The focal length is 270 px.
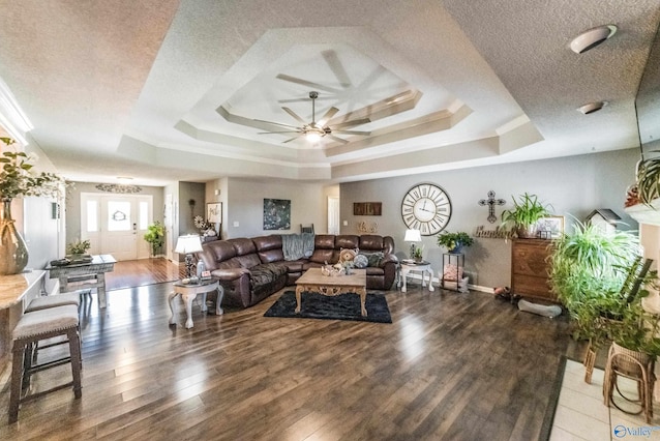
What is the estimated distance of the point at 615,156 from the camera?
3841 mm

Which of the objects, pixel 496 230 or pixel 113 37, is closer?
pixel 113 37

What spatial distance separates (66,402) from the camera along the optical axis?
2.04 meters

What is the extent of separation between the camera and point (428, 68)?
231cm

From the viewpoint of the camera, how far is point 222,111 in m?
4.08

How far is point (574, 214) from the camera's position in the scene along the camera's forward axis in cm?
418

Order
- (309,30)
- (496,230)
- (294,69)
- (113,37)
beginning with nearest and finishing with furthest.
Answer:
(113,37) < (309,30) < (294,69) < (496,230)

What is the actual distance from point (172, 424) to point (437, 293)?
4.48 meters

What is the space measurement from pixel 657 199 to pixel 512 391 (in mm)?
1727

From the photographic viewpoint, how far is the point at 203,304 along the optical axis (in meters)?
3.98

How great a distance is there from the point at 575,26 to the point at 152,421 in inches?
137

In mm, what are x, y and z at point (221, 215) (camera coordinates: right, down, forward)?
(-2721, -120, 6676)

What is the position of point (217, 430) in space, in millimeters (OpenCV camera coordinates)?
(-757, 1413, 1787)

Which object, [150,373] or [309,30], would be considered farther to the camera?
[150,373]

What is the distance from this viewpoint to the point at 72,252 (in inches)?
177

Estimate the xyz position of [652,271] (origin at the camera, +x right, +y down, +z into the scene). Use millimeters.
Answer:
(2766, 439, 2274)

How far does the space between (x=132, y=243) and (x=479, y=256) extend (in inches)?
390

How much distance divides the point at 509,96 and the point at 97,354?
512cm

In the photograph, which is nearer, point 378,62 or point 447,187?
point 378,62

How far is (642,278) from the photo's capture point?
2.23 m

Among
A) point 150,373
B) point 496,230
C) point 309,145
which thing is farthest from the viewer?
point 309,145

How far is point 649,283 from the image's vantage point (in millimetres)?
2210

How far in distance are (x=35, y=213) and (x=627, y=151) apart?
26.3 feet
